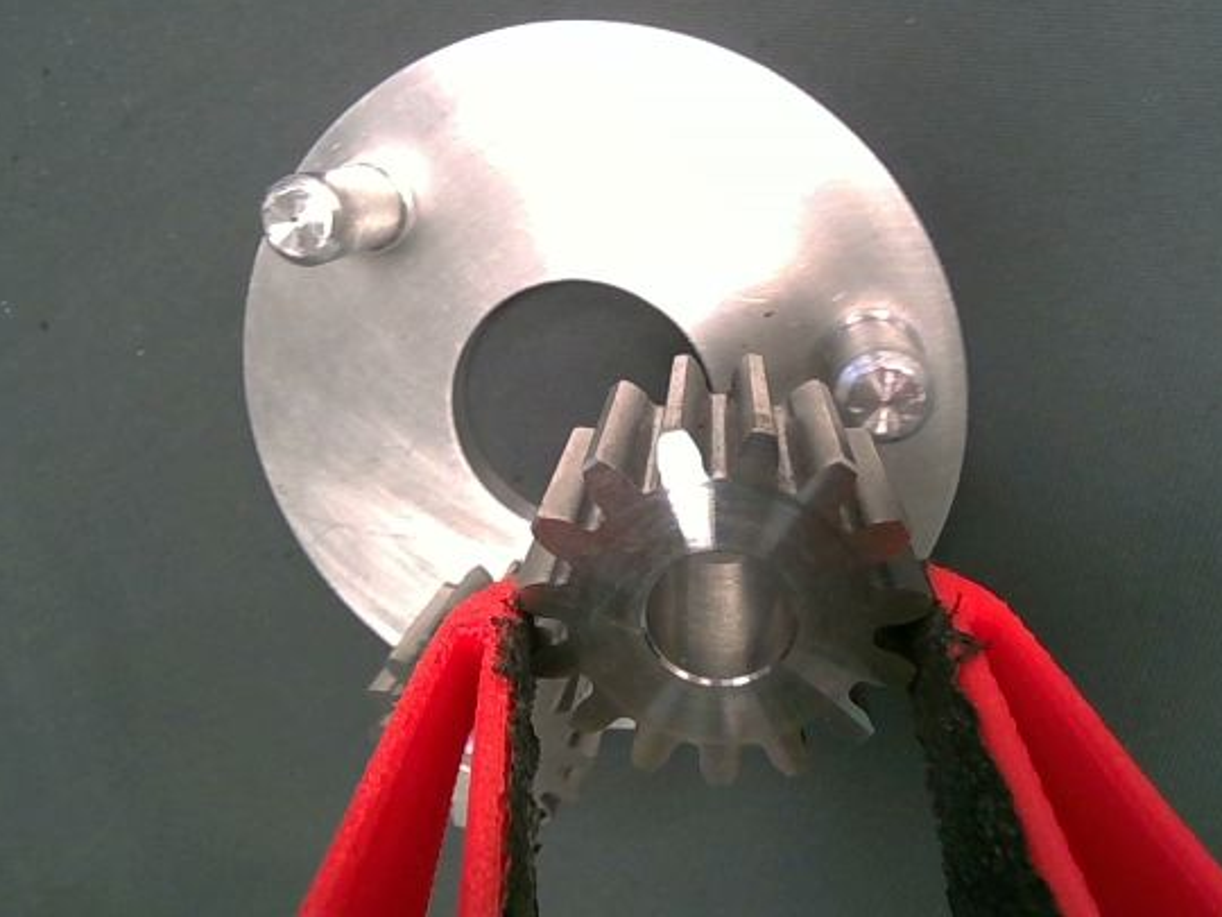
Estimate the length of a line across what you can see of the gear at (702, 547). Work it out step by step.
Real size ≈ 4.5 cm
Edge pixels: (640, 390), (792, 770)
Size in pixels = √((792 − 640)² + (770 − 390)²) = 409 px
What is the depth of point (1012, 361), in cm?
15.0
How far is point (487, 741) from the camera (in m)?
0.074
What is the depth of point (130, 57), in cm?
16.3
